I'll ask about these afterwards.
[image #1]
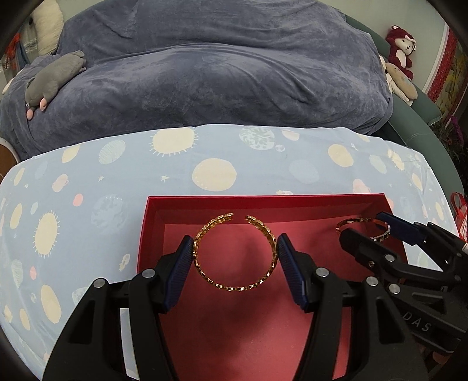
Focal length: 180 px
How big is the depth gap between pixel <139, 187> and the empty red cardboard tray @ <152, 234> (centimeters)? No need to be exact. ~6 cm
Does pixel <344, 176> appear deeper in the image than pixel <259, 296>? Yes
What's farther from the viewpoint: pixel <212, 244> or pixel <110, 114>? Pixel <110, 114>
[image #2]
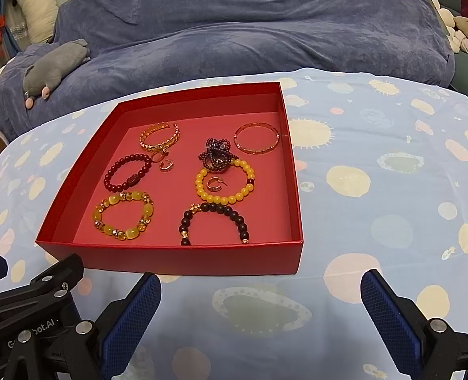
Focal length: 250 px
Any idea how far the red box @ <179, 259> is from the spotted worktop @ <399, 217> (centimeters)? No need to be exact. ~20 cm
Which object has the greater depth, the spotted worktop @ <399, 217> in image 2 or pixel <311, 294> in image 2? The spotted worktop @ <399, 217> in image 2
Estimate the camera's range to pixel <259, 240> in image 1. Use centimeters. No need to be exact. ~17 cm
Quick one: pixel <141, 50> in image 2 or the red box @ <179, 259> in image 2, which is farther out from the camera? Pixel <141, 50> in image 2
